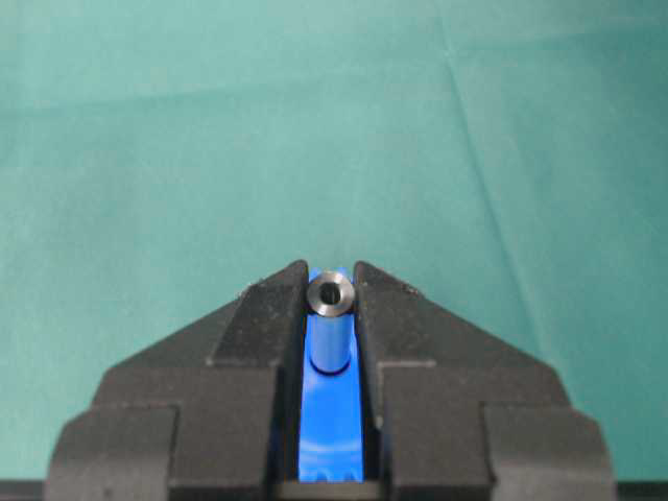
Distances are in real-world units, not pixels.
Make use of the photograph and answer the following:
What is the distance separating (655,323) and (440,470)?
0.742 feet

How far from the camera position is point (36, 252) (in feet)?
0.955

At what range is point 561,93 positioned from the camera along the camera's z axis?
0.329m

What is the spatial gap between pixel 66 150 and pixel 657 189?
10.63 inches

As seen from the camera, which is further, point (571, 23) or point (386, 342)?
point (571, 23)

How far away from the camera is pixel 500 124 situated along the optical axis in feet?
1.052

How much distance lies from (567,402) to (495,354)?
0.051 ft

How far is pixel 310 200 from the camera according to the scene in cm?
30.2

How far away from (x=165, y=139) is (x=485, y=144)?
0.150m

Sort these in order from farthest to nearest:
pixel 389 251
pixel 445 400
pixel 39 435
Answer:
pixel 389 251
pixel 39 435
pixel 445 400

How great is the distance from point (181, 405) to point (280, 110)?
26.0cm

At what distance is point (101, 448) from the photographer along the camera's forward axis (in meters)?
0.079

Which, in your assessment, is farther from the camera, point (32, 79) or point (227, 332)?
point (32, 79)

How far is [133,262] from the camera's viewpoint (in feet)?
0.946

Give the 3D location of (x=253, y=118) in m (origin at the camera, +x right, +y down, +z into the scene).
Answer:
(-0.037, -0.068, 0.324)

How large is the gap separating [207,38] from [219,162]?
80mm

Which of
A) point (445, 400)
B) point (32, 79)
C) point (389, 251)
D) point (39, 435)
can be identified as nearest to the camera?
point (445, 400)

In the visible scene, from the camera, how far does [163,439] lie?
0.259ft

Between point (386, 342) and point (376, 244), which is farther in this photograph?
point (376, 244)

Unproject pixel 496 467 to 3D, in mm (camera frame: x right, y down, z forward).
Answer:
(19, 24, 78)

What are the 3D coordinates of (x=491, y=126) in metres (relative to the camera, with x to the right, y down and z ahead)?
(0.076, -0.063, 0.320)

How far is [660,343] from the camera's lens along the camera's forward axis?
0.267 metres

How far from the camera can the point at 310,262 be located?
0.287 m
